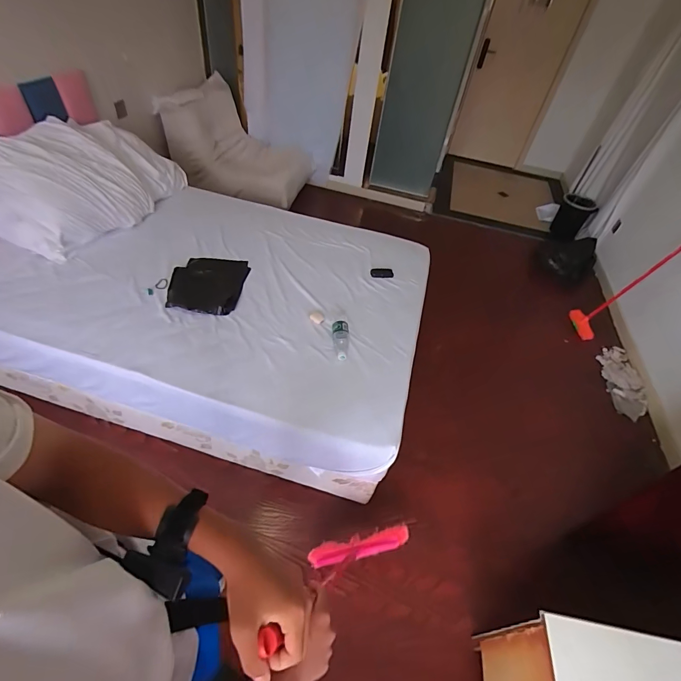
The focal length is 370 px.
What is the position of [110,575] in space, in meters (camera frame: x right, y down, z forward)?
(-0.201, 0.205, 0.325)

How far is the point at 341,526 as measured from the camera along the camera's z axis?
4.702 feet

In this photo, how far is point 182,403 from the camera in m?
1.33

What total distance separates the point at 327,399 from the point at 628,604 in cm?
103.2

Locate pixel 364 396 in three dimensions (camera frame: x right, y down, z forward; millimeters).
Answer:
(86, 201, 1339)

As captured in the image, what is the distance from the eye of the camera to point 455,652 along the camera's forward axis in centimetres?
120.7

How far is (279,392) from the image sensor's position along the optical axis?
1322 mm

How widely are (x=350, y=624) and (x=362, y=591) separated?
0.10 meters

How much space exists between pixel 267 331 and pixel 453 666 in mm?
1296

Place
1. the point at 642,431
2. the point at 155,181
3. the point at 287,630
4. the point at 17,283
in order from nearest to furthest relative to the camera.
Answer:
the point at 287,630
the point at 17,283
the point at 642,431
the point at 155,181

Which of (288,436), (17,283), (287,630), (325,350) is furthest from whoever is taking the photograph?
(17,283)

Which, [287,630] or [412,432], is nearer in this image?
[287,630]

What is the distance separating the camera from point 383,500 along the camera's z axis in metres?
1.49

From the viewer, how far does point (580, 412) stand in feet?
7.14

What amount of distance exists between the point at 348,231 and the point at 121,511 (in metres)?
1.87

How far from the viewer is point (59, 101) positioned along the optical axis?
193.4cm

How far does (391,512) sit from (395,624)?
0.35m

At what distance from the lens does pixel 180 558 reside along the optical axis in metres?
0.40

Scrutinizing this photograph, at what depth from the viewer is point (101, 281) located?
5.357ft

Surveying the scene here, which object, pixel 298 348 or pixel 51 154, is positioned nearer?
pixel 298 348

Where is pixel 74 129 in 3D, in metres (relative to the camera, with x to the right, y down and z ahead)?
(-1.351, -1.071, 1.891)

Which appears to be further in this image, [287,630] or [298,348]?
[298,348]

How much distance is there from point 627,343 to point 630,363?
16.8 centimetres
